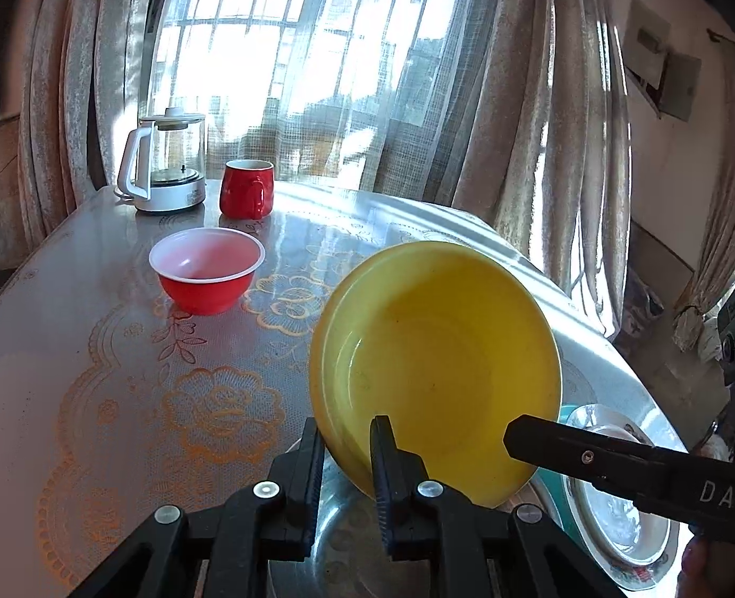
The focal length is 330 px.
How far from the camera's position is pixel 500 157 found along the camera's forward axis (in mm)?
932

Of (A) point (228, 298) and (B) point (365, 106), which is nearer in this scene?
(A) point (228, 298)

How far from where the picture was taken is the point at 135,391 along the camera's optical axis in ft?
0.654

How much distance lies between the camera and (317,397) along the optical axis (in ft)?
0.355

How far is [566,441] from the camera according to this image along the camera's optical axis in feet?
0.313

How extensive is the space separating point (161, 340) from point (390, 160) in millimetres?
966

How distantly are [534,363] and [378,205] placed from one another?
62.1cm

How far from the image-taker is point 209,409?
210 millimetres

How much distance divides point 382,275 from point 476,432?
88mm

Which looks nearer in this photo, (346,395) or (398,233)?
(346,395)

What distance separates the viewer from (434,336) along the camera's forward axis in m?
0.163

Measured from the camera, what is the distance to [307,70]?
0.799m

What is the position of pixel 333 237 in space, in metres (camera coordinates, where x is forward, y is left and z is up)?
(0.508, 0.052, 0.098)

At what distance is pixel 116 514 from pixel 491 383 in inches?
9.22

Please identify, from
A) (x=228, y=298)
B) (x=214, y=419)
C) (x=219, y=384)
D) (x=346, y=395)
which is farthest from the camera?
(x=228, y=298)

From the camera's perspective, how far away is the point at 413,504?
0.227 feet

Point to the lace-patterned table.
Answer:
[82, 373]

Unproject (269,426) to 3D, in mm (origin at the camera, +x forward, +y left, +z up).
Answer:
(214, 70, -91)
